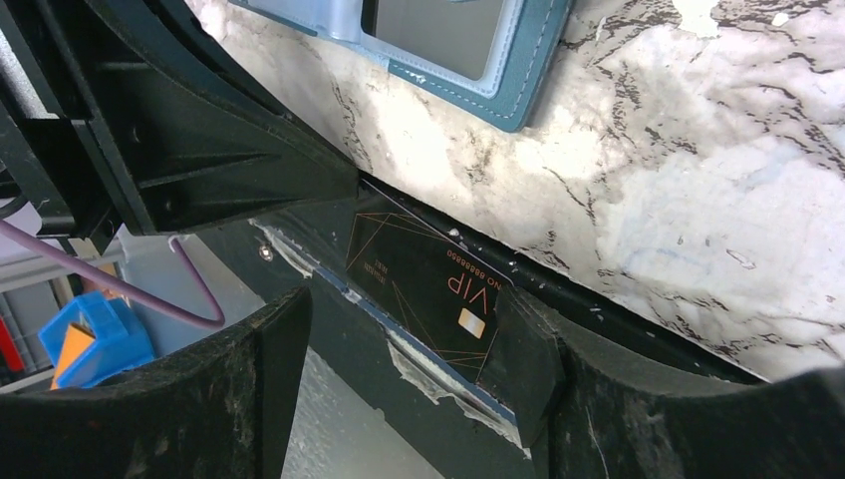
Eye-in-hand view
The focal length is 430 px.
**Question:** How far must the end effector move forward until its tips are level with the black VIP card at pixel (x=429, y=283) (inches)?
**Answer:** Roughly 0.7 in ahead of the tips.

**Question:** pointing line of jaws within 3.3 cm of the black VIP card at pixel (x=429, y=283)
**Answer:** yes

